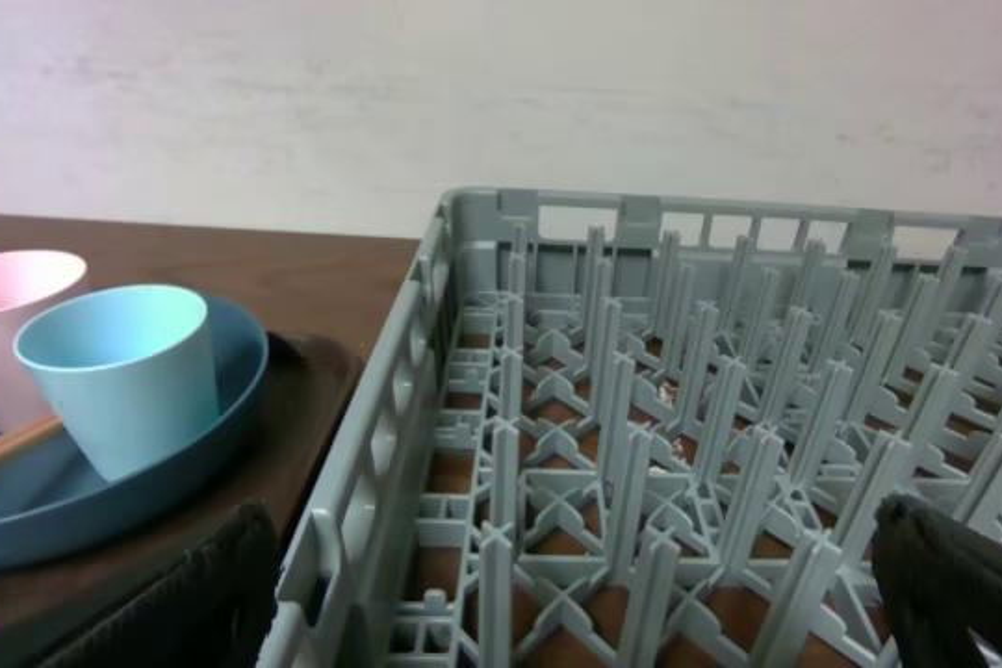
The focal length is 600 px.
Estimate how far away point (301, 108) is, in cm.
54.8
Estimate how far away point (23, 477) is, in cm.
30.6
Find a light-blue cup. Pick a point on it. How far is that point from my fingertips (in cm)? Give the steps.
Where the fingertips would meet: pixel (561, 552), depth: about 9.5 cm
Light-blue cup: pixel (145, 418), depth: about 27.7 cm
Ahead = object depth - fingertip depth = 27.7 - 9.5 = 18.2 cm
Right of the fingertips: about -19.3 cm
Down from the fingertips: about 0.6 cm
Distance = sqrt(ahead^2 + right^2 + down^2) = sqrt(18.2^2 + (-19.3)^2 + 0.6^2) = 26.5 cm
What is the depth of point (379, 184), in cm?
58.4
